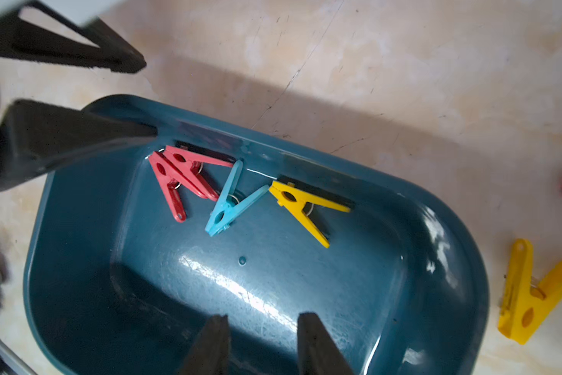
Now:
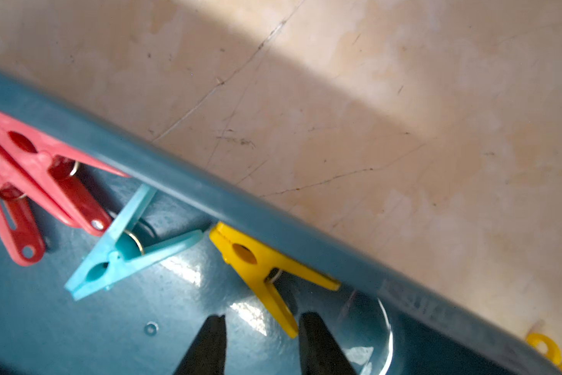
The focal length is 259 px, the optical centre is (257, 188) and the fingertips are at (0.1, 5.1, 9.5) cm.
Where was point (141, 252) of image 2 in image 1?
[239, 203]
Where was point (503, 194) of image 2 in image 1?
[460, 141]
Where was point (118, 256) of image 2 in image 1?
[228, 206]
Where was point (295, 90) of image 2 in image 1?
[309, 103]
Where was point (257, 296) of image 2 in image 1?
[301, 223]
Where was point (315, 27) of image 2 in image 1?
[317, 69]
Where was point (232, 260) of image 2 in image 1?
[283, 202]
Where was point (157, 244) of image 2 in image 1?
[245, 198]
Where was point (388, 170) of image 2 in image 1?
[373, 138]
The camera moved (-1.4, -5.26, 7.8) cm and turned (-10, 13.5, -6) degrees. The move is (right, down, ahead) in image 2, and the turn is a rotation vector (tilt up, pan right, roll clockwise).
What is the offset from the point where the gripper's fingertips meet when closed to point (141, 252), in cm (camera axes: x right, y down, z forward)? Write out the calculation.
In image 1: (239, 203)
Lens distortion: small
With the camera's turn undone = (239, 203) rotated by (10, -13.5, 6) degrees = (176, 152)
Shift in y = 152 - 252 = -100 px
Pixels from centre = 152 - 188 = -36 px
Depth = (focal length * move down - pixels from centre * move ahead) / shift = (259 * (-5.26) - (-36) * 7.8) / (-100) = (-1362.34 - (-280.8)) / (-100) = -1081.54 / (-100) = 10.8 cm
Right of the camera ≈ -4.9 cm
Down from the camera ≈ 2.5 cm
From the fingertips = (right, down, depth) - fingertips = (-4.9, 2.5, 10.8) - (0.1, 5.1, 9.5) = (-5.0, -2.6, 1.3) cm
Would the fingertips close on that exact spot? no
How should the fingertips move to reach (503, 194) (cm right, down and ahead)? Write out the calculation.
In image 1: (460, 141)
Lens distortion: small
With the camera's turn undone = (460, 141) rotated by (10, -13.5, 6) degrees = (386, 119)
Shift in x = 386 - 503 = -117 px
Pixels from centre = 386 - 257 = 129 px
Depth = (focal length * move right - pixels from centre * move ahead) / shift = (259 * (-1.4) - 129 * 7.8) / (-117) = (-362.6 - 1006.2) / (-117) = -1368.8 / (-117) = 11.7 cm
Right of the camera = (x - centre x) * depth / focal length = (503 - 257) * 11.7 / 259 = 11.1 cm
Down from the camera = (y - centre y) * depth / focal length = (194 - 188) * 11.7 / 259 = 0.3 cm
From the fingertips = (right, down, depth) - fingertips = (11.1, 0.3, 11.7) - (0.1, 5.1, 9.5) = (11.0, -4.8, 2.2) cm
Would the fingertips close on that exact spot? no
